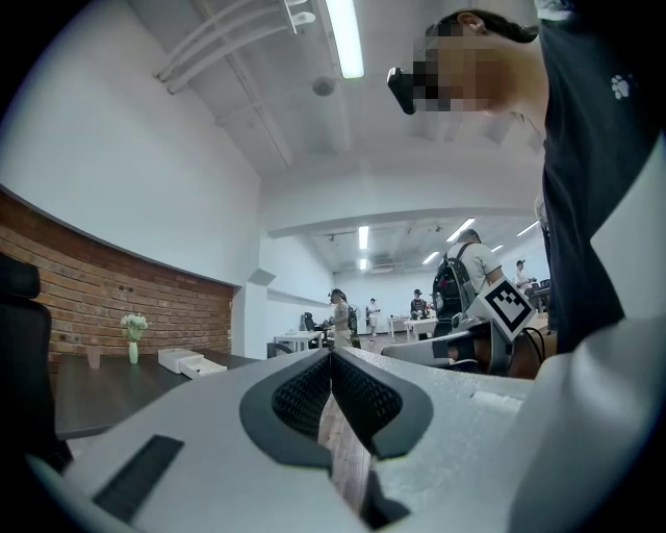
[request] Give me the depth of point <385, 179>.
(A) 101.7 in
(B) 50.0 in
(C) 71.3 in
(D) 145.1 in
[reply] (C)
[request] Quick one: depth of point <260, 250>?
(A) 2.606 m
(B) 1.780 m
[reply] (B)
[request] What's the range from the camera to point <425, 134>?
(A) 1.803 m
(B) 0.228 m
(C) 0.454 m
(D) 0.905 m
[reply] (A)
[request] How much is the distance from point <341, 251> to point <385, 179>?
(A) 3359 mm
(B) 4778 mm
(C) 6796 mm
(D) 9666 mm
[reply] (A)
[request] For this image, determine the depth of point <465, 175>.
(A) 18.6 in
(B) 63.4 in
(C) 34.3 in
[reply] (B)
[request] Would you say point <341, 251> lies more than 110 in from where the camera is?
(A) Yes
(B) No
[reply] (A)
